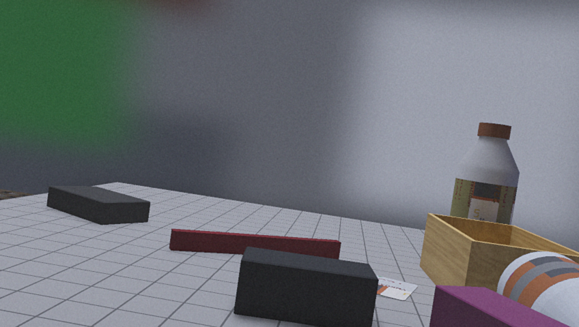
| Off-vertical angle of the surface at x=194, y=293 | 90° |
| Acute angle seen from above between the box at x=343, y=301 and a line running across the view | 0° |
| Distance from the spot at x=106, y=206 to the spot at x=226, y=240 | 12.2 centimeters |
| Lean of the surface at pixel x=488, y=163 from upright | 29° |
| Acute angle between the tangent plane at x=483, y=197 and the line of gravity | 0° |
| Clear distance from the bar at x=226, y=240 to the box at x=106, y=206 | 8.7 centimeters |
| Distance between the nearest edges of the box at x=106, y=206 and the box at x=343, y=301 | 20.2 centimeters |
